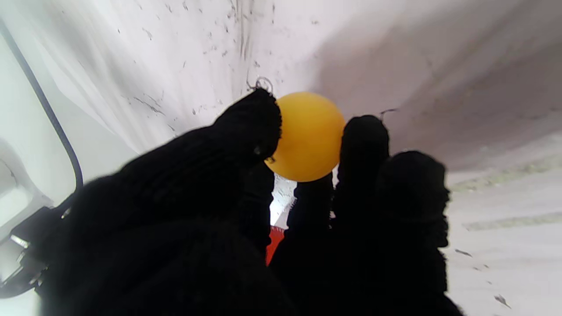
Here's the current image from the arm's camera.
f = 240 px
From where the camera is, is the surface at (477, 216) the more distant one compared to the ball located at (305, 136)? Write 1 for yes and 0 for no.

1

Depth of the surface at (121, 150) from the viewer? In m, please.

0.784

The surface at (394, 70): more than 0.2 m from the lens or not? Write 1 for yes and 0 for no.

0

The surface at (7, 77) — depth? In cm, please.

51.9

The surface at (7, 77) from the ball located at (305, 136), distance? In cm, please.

76.1

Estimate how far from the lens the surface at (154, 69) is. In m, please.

0.248

